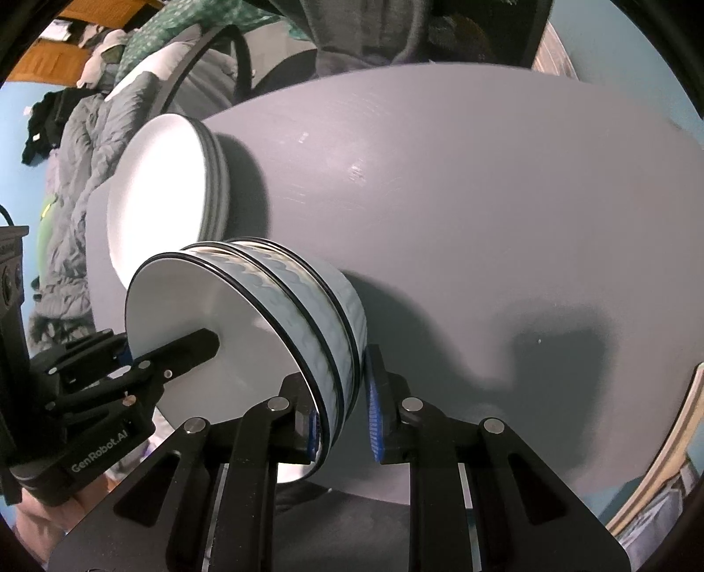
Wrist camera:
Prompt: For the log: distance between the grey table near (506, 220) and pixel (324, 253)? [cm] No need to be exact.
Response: Roughly 12 centimeters.

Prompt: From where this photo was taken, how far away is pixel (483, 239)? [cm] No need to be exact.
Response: It's about 15 centimeters away.

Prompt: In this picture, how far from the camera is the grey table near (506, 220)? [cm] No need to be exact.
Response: That's 14 centimeters.

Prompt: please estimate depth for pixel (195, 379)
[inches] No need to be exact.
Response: Maybe 5 inches.

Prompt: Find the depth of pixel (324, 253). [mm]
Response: That's 186 millimeters.

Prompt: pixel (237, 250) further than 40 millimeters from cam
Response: Yes.

